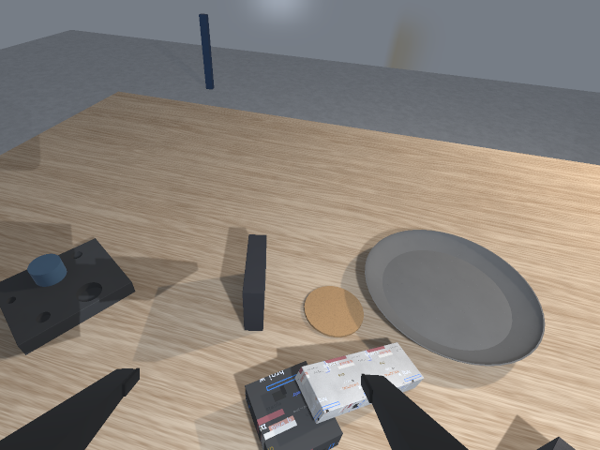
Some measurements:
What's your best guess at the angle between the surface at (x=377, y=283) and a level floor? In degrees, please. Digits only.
27

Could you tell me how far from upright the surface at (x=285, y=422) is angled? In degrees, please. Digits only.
90

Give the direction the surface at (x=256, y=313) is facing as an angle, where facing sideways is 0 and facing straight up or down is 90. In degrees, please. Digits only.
0

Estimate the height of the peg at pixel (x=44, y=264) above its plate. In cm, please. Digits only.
2.4

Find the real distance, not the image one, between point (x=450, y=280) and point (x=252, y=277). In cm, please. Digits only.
32.4

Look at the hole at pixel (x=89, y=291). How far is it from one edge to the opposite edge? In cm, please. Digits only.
3.4

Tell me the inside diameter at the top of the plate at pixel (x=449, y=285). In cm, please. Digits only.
24.4

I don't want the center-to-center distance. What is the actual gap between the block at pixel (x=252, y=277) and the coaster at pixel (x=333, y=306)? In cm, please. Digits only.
5.8

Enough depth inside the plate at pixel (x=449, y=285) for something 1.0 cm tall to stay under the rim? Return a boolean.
True

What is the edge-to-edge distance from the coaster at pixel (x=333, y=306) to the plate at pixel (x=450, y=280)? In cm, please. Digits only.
2.2

